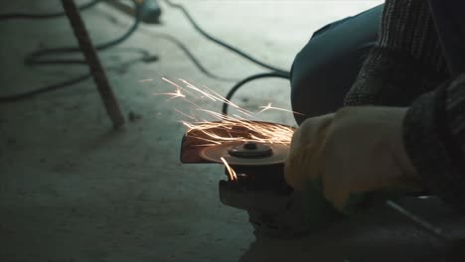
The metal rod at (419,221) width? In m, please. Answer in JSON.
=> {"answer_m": 0.01}
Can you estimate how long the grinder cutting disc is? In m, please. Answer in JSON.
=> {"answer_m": 0.12}
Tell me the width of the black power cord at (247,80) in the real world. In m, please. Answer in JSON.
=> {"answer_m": 0.01}
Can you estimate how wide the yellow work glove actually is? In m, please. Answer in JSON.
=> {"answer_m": 0.12}
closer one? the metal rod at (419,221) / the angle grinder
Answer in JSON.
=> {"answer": "metal rod"}
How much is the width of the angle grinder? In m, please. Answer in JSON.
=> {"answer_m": 0.11}
